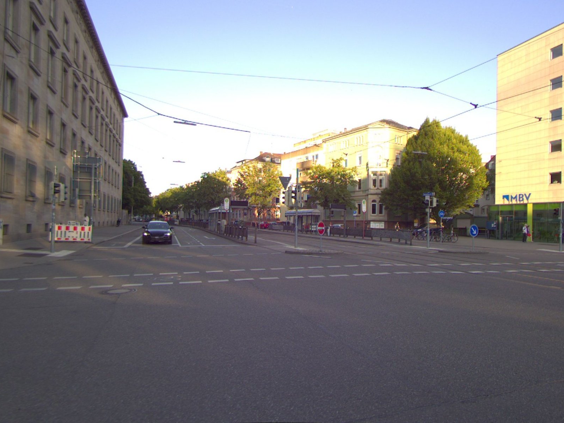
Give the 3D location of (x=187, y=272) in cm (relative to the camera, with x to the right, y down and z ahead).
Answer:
(-272, 169, 998)

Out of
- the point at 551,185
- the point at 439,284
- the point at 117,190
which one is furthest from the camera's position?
the point at 117,190

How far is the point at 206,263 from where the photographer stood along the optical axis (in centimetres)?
1190

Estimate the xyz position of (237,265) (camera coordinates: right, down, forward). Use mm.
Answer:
(-1457, 1685, 11239)

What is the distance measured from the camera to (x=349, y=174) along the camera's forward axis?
57.7 meters

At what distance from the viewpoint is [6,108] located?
1913 centimetres

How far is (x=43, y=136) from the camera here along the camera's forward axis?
24105 millimetres

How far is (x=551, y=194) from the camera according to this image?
37.8 metres

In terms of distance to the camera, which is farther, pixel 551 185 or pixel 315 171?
pixel 315 171

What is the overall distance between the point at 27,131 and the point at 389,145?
153 ft

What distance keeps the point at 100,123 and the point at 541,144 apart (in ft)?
173

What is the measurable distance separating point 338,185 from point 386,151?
9268 millimetres

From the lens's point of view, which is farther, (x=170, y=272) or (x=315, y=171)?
(x=315, y=171)

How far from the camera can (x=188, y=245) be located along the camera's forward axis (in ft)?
62.5

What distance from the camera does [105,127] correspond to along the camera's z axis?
4830cm

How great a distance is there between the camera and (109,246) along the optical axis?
1822 cm

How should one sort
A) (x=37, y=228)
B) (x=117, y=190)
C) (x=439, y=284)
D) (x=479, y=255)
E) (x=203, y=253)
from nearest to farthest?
(x=439, y=284) → (x=203, y=253) → (x=479, y=255) → (x=37, y=228) → (x=117, y=190)

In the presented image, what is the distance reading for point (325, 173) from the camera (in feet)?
184

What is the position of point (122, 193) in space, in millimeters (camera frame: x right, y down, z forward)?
(-33879, -3681, 73981)

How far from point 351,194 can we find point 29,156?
44.9m

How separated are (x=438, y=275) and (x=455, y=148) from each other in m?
40.9

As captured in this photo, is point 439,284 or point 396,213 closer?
point 439,284

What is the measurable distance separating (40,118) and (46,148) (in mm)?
2271
